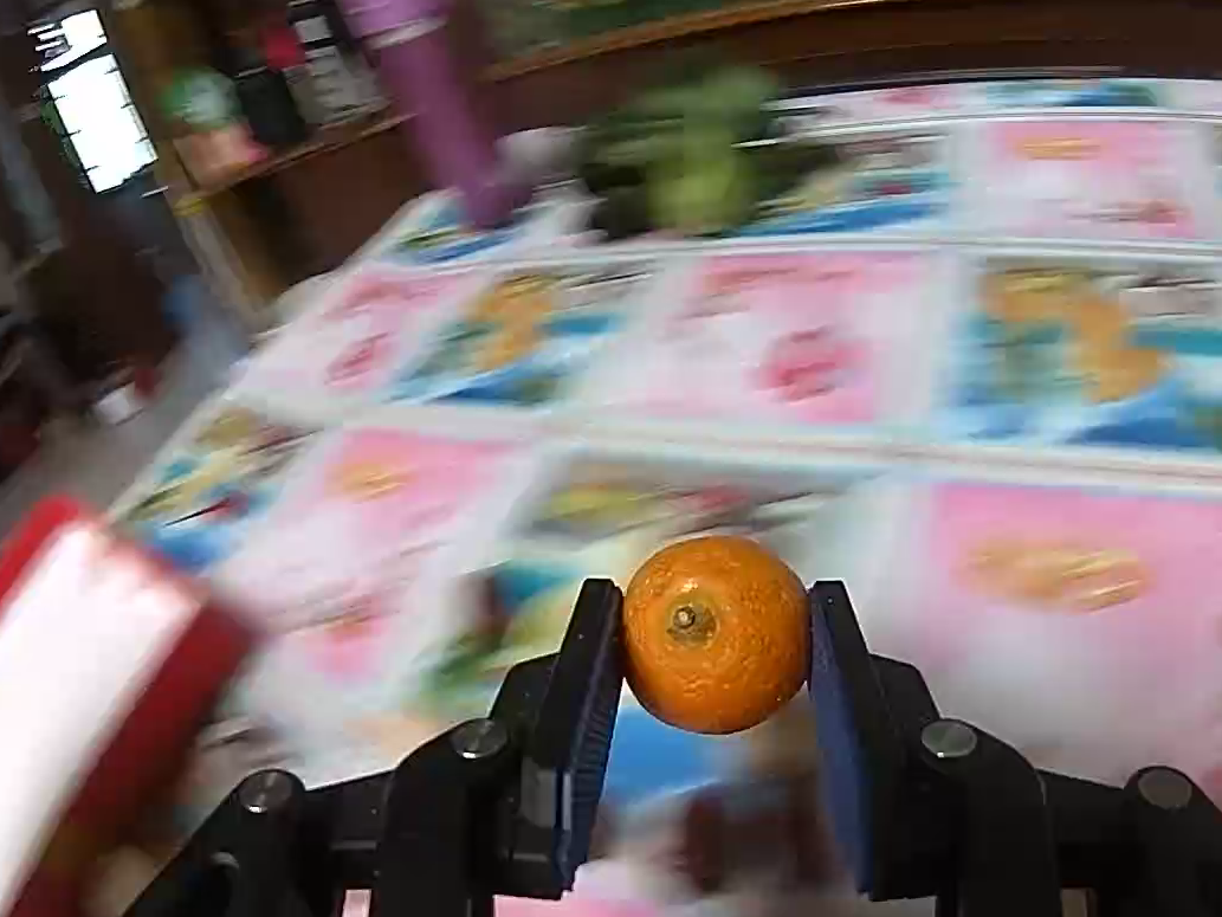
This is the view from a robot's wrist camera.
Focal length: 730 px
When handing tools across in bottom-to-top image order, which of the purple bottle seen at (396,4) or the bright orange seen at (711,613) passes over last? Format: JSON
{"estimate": "the purple bottle"}
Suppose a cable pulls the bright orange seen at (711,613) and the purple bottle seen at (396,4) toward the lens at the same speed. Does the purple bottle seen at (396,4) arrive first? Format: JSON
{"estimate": "no"}
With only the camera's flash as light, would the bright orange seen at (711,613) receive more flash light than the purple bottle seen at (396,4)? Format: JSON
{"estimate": "yes"}
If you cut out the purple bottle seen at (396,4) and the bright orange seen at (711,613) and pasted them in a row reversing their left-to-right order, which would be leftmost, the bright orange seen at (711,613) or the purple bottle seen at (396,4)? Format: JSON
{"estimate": "the bright orange"}
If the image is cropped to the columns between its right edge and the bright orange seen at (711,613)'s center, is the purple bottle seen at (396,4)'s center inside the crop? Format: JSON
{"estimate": "no"}
